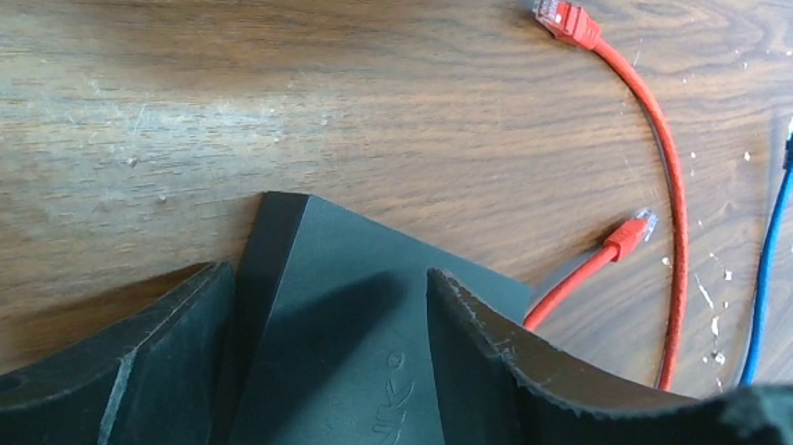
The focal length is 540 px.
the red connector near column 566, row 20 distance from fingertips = 6.0 inches.
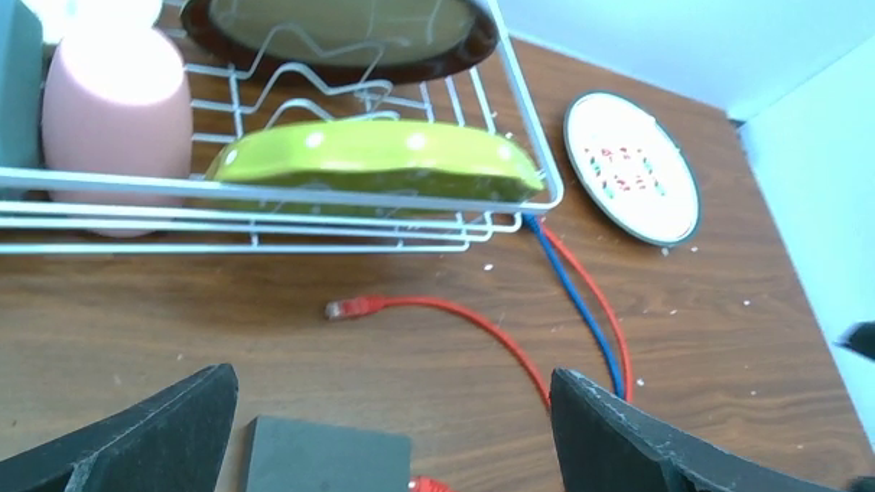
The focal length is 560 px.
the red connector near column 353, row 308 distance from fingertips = 10.0 inches.
